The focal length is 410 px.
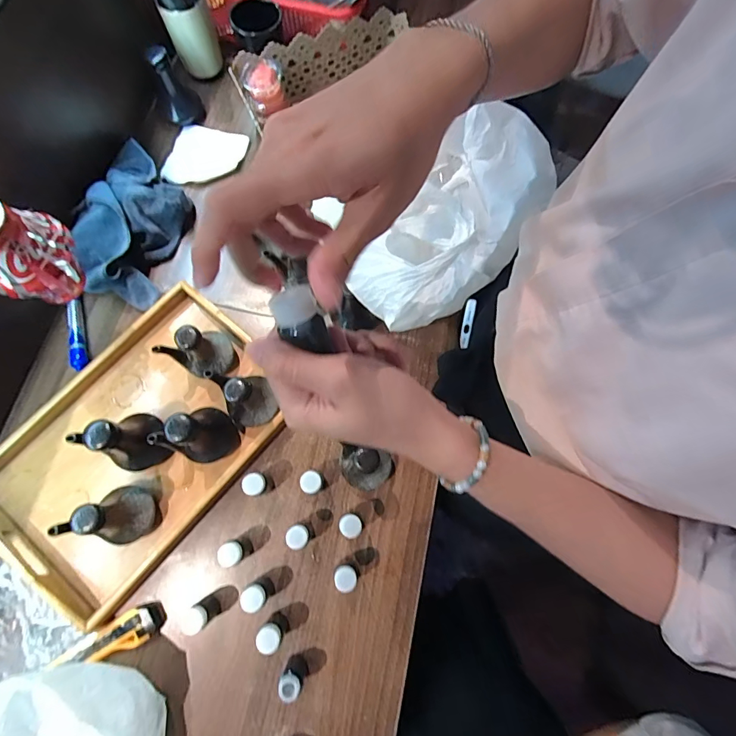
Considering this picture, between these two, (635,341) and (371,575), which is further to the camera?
(371,575)

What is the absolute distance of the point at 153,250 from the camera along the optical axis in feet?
2.021

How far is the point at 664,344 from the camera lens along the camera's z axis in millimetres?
217

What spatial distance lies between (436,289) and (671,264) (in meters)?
0.299

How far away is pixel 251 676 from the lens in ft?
1.630

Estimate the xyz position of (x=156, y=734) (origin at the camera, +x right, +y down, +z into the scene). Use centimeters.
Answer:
(-22.9, 39.7, 44.9)

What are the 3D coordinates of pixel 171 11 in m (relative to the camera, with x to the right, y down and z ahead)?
(-0.286, -0.520, 0.605)

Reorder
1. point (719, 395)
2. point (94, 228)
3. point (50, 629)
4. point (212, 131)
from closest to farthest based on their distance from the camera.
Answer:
point (719, 395), point (50, 629), point (94, 228), point (212, 131)

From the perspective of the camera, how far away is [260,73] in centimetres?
63.5

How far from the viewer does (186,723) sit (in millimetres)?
477

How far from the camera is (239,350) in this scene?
1.936 feet

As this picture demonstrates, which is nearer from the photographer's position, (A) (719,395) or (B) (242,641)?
(A) (719,395)

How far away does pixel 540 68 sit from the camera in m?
0.311

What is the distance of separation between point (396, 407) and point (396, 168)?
0.412 ft

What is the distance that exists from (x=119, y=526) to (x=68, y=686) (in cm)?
14.9

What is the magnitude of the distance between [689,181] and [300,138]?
18.1cm

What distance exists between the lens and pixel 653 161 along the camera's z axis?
22.6 cm

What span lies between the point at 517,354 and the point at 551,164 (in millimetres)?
312

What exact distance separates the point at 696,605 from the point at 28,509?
69.8cm

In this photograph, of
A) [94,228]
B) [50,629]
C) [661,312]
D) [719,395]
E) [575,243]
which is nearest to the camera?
[719,395]

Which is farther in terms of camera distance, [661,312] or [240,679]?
[240,679]

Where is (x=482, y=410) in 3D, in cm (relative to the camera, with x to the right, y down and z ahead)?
(10.6, 4.0, 38.4)

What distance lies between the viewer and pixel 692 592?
272mm
